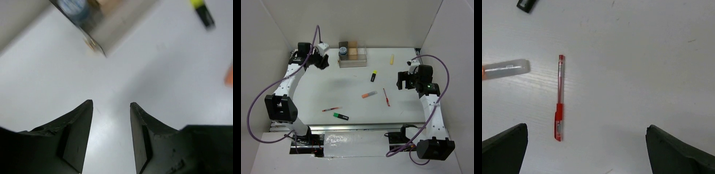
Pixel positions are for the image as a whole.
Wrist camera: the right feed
Question: can u tell if the red pen at pixel 560,98 is left or right of gripper
Reply in plain English.
Answer: Left, that's it.

Question: Which way to the marker at pixel 494,70 from the tool tip, left or right? Reply in plain English.
Answer: From what I can see, left.

Question: How far ahead along the tool axis is the red pen at pixel 560,98 from the TCP? Roughly is fine. Reply in plain English.
Answer: 16 cm from the fingertips.

